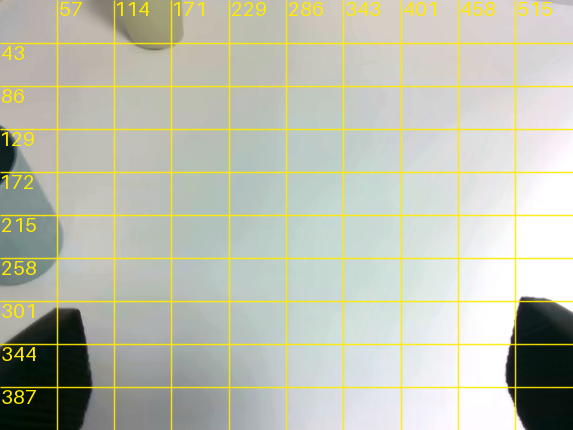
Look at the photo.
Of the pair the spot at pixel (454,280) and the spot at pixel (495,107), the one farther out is the spot at pixel (495,107).
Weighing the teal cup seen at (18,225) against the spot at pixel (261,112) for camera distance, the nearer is the teal cup seen at (18,225).
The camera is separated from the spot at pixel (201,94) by 411 mm.
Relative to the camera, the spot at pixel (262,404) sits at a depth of 293 mm.
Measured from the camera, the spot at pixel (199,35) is 448 mm away.
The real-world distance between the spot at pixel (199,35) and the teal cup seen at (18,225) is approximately 266 mm.
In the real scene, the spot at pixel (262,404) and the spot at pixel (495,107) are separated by 333 mm, point to point.
